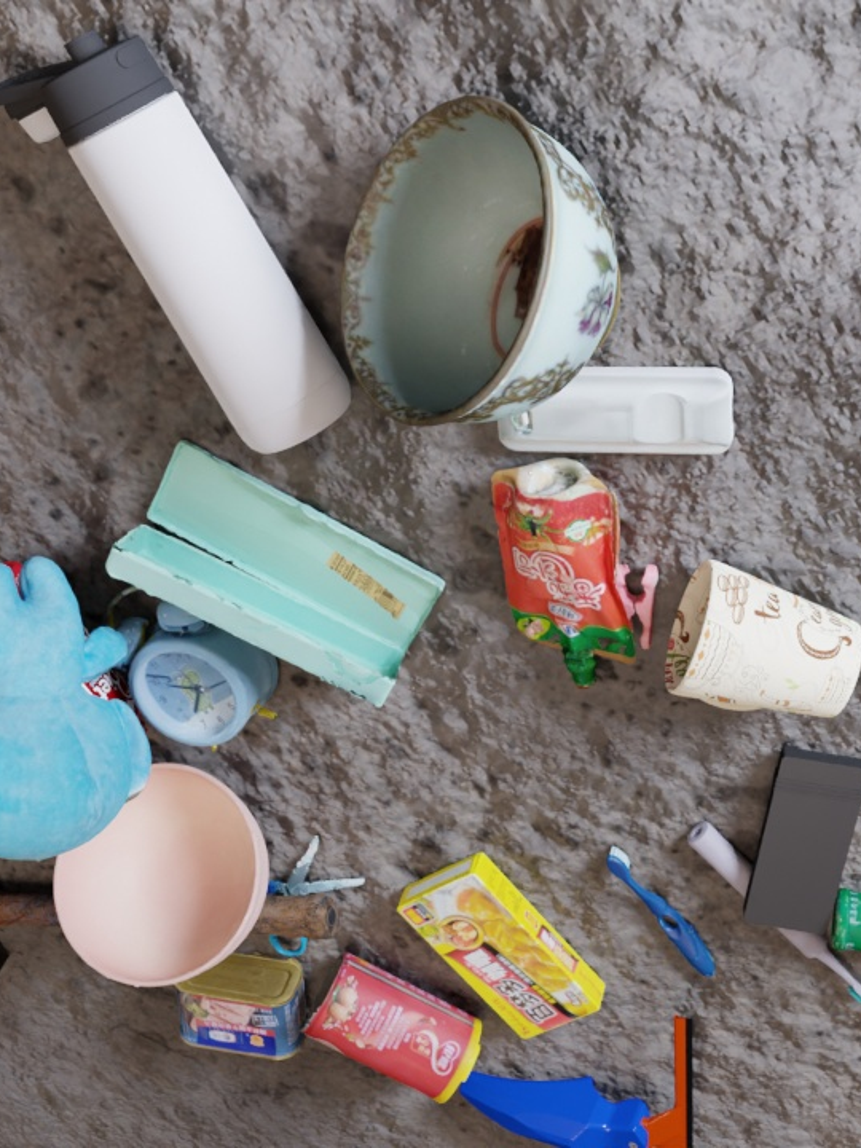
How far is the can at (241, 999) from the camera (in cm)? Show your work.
Endpoints: (178, 1002), (302, 1002)
Actual size ≈ 9.5 cm
Apparent size = 302 - 178 = 124 px
Focal length ≈ 1460 px
Depth = focal length * actual size / apparent size = 1460 * 9.5 / 124 = 111.9 cm
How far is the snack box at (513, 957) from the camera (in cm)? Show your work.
Endpoints: (433, 872), (572, 1020)
Actual size ≈ 14.8 cm
Apparent size = sqrt((572 - 433)^2 + (1020 - 872)^2) = 203 px
Depth = focal length * actual size / apparent size = 1460 * 14.8 / 203 = 106.4 cm
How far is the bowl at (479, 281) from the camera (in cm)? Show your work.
Endpoints: (479, 95), (479, 423)
Actual size ≈ 16.5 cm
Apparent size = 423 - 95 = 328 px
Depth = focal length * actual size / apparent size = 1460 * 16.5 / 328 = 73.4 cm
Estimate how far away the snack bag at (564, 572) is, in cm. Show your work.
Endpoints: (546, 460), (583, 687)
Actual size ≈ 13.8 cm
Apparent size = sqrt((583 - 546)^2 + (687 - 460)^2) = 230 px
Depth = focal length * actual size / apparent size = 1460 * 13.8 / 230 = 87.6 cm
